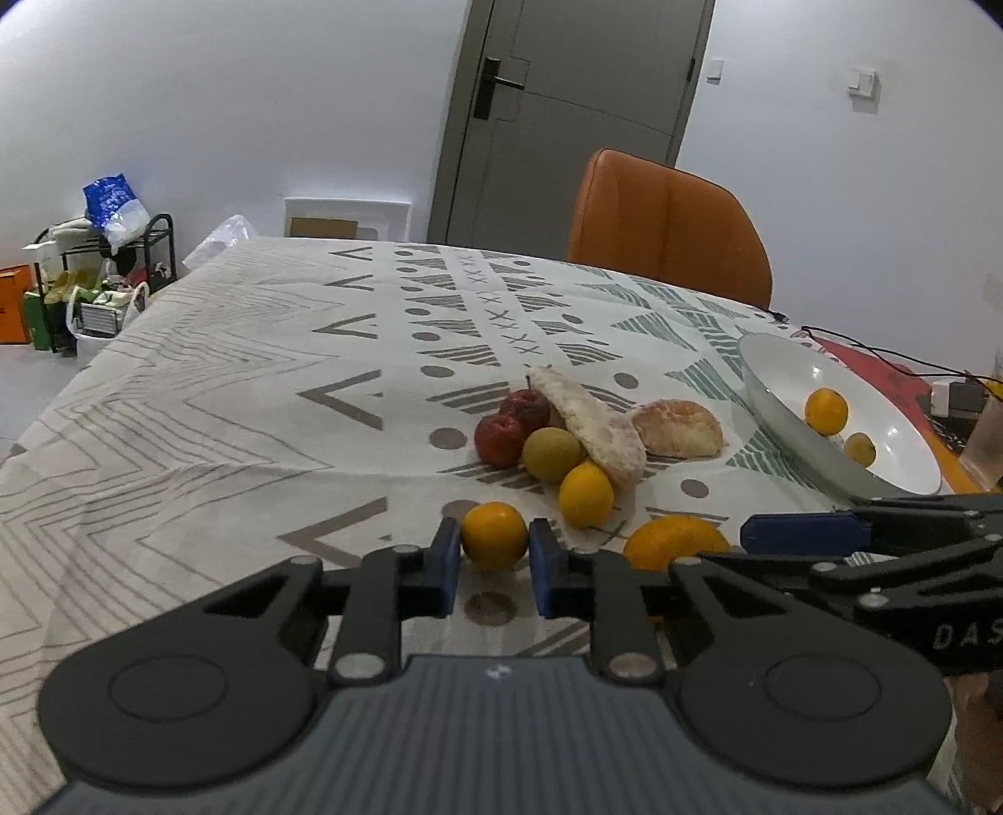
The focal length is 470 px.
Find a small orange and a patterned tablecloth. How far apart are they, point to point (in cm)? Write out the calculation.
Small orange: at (494, 535), depth ≈ 14.5 cm
Patterned tablecloth: at (220, 389), depth ≈ 21.4 cm
Offset across the image ≈ 15.3 cm
Depth offset = 21.4 - 14.5 = 6.9 cm
Straight-line distance = sqrt(offset across the image^2 + depth offset^2) = sqrt(15.3^2 + 6.9^2) = 16.8 cm
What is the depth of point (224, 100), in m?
1.13
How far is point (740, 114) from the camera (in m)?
1.16
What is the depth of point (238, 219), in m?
1.29
